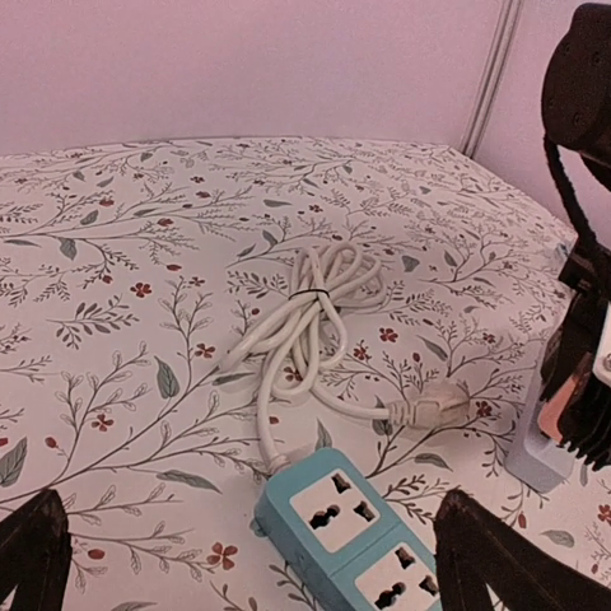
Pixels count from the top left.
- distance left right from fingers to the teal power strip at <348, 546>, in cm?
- I'd say 4.4cm to the right.
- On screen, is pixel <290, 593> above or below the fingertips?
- Pixel <290, 593> appears below the fingertips in the picture.
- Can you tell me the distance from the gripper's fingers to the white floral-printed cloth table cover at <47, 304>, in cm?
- Around 26.8cm, I'd say.
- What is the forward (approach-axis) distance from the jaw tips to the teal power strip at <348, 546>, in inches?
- 1.8in along the approach axis.
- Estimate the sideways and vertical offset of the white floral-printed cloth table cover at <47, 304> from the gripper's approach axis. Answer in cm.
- The gripper should go 15.5cm to the left and 4.6cm down.
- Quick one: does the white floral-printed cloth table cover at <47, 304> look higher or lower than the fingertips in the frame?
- The white floral-printed cloth table cover at <47, 304> is higher in the frame.
